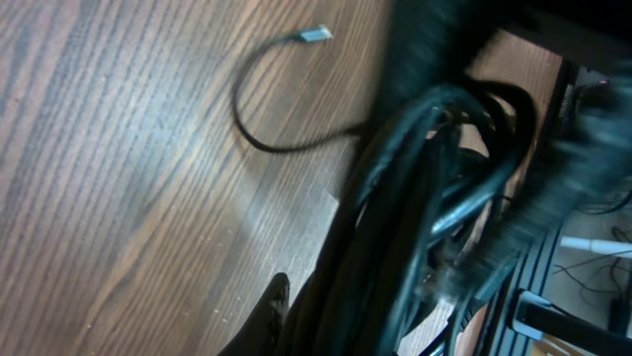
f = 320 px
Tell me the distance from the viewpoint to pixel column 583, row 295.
1451 mm
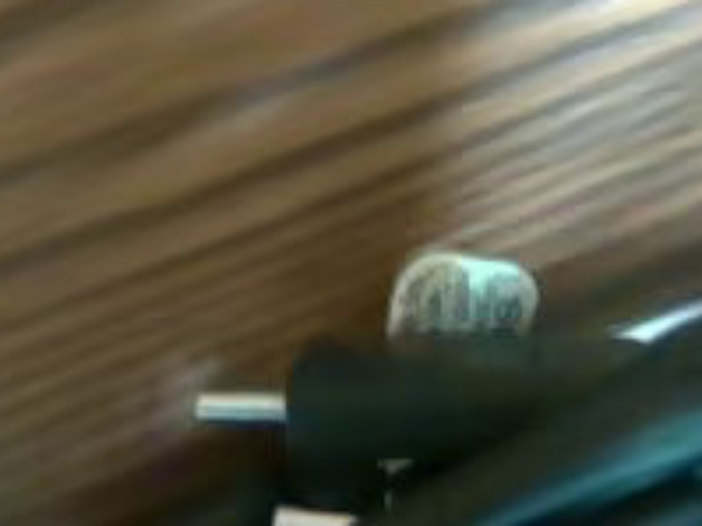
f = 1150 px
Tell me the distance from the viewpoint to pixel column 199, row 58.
79 mm
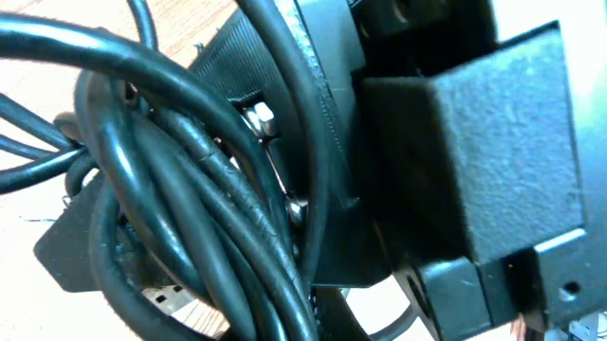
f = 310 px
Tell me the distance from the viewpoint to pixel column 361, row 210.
76 mm
